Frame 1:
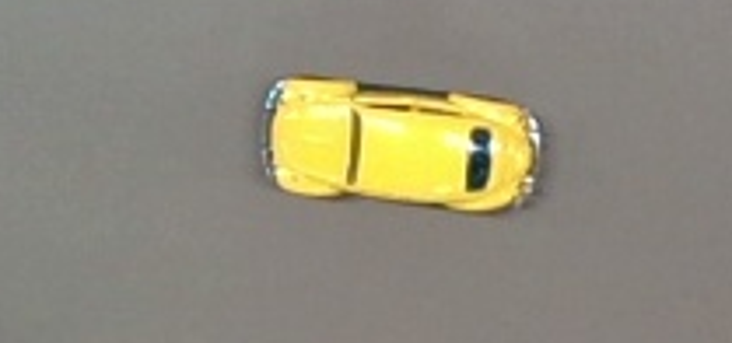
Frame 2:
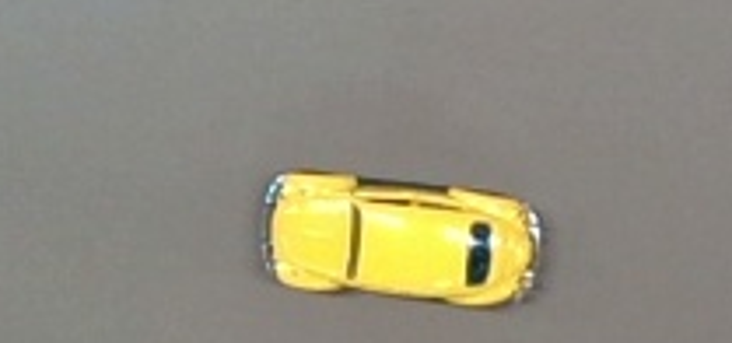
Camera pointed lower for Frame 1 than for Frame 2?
yes

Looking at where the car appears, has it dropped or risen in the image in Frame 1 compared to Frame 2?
risen

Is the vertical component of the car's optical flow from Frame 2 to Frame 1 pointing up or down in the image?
up

